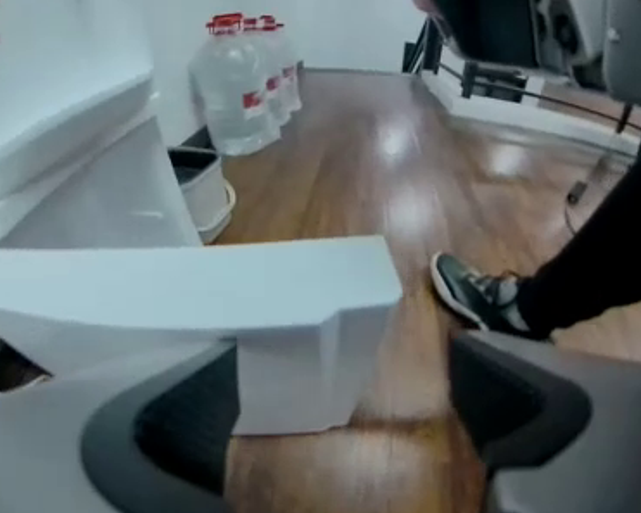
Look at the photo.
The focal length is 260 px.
Distance of the spot at pixel (x=401, y=163) from the lens?
90.3 cm.
So how far is the spot at pixel (x=470, y=278) from the spot at pixel (x=358, y=121)?
102.8 cm.
How far off is the spot at pixel (x=387, y=417) from whoever took this picture?
37.0 cm.
Tell me if the spot at pixel (x=470, y=278) is beyond 110 cm from the camera. Yes or no?
No.
Tell which is farther away: the spot at pixel (x=436, y=97) or the spot at pixel (x=121, y=68).
The spot at pixel (x=436, y=97).
dist the spot at pixel (x=539, y=142) to the spot at pixel (x=387, y=417)?
165.3 cm.
Please give distance of the spot at pixel (x=401, y=163) from the spot at pixel (x=436, y=97).
121.1 cm.
Guess how far the spot at pixel (x=358, y=121) is from the lens.
119.2 cm.
